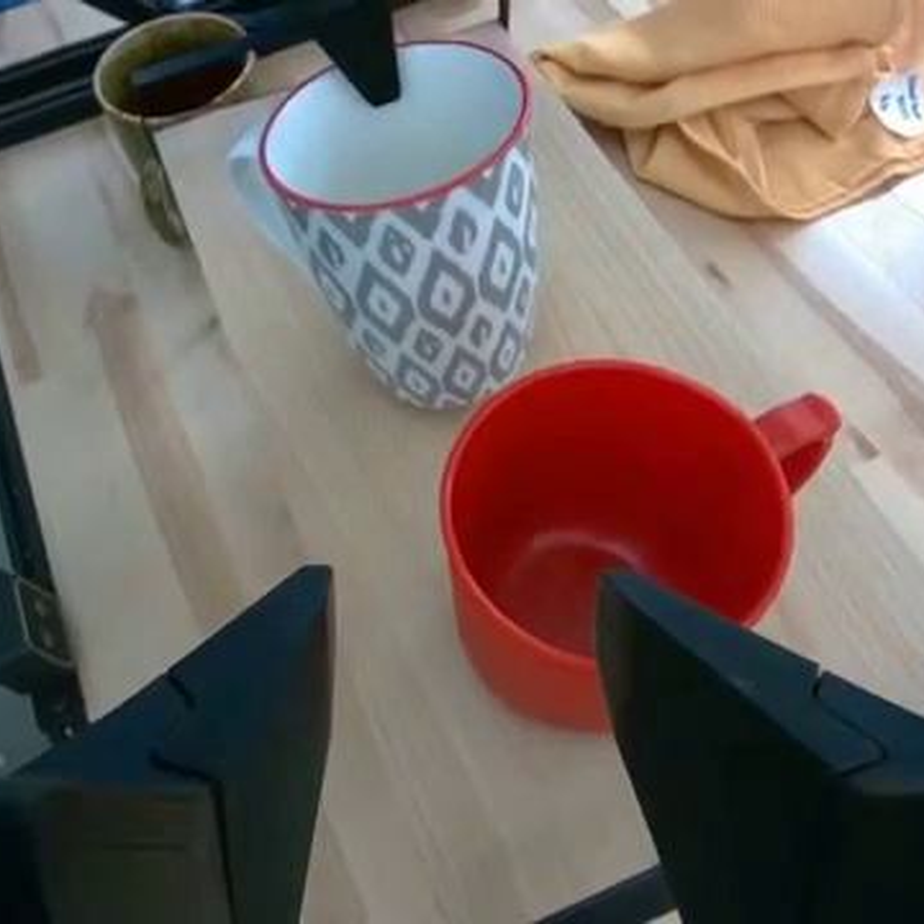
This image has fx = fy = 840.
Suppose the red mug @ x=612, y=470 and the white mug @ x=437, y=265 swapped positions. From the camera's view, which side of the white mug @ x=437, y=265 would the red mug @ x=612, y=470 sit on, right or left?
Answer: Left.
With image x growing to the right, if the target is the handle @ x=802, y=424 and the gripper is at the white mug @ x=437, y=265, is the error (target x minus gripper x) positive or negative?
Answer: Positive.
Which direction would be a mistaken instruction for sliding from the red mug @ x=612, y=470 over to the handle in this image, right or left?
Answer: Left.
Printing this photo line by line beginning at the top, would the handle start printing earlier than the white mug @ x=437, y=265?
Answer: No.
